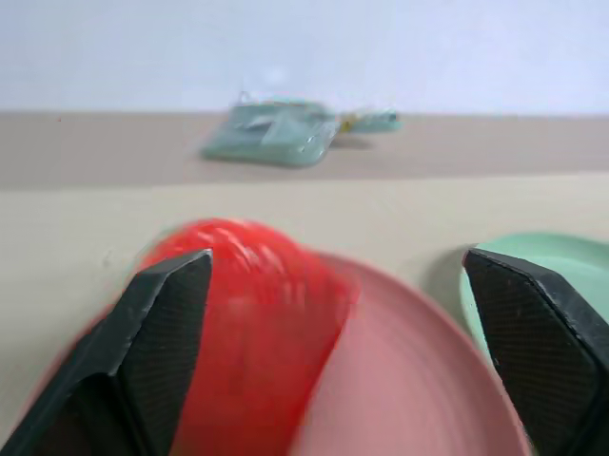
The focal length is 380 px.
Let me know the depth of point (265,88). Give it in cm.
About 49.9cm
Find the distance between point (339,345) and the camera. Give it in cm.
About 20.2cm
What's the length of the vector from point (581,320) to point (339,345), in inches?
About 5.9in
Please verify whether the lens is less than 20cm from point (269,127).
No
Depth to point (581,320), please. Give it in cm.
About 6.3cm
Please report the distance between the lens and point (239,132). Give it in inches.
About 17.3in
